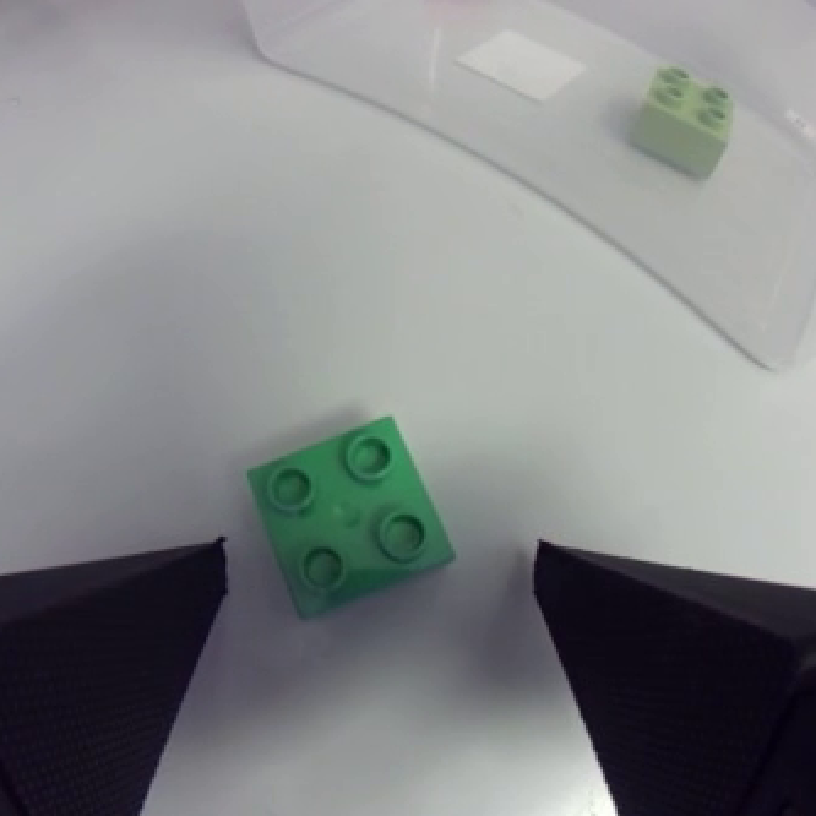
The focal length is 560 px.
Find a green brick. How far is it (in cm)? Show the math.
Position in the image: (349, 510)
Edges: (272, 546), (424, 485)
Size in pixels = sqrt((424 - 272)^2 + (546 - 485)^2) = 164 px
True size: about 3.1 cm
Depth = focal length * true size / size in pixels = 560 * 3.1 / 164 = 10.6 cm
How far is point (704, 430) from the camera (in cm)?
13.0
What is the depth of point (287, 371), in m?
0.136
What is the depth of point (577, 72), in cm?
18.4
